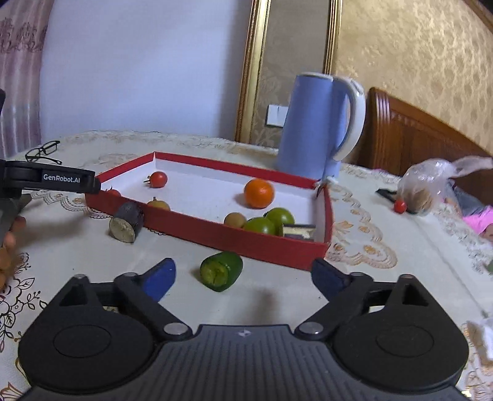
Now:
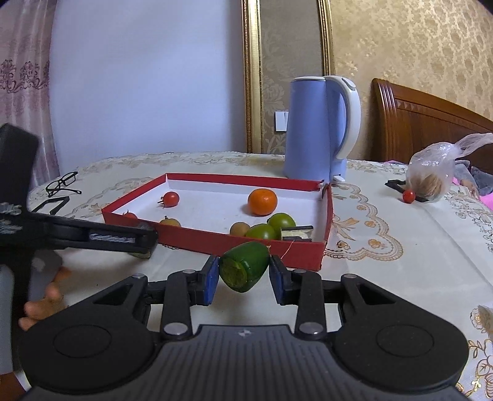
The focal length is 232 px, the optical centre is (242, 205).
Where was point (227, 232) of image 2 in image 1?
[221, 222]
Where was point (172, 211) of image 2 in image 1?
[159, 193]
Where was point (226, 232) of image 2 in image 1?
[220, 222]
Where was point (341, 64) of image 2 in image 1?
[342, 68]
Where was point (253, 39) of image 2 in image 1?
[259, 28]
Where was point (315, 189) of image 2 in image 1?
[310, 187]
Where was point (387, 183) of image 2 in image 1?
[377, 191]
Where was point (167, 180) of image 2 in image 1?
[154, 159]
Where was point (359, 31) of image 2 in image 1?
[366, 39]
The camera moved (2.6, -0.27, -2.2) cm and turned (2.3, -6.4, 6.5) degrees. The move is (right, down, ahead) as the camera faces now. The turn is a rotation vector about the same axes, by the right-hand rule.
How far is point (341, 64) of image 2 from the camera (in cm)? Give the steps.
Match in image 1: (342, 68)
Lens distortion: too large to triangulate
Depth ≈ 87.6 cm
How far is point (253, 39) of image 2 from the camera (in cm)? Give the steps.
Match in image 1: (259, 28)
Lens distortion: too large to triangulate
Depth ≈ 79.4 cm
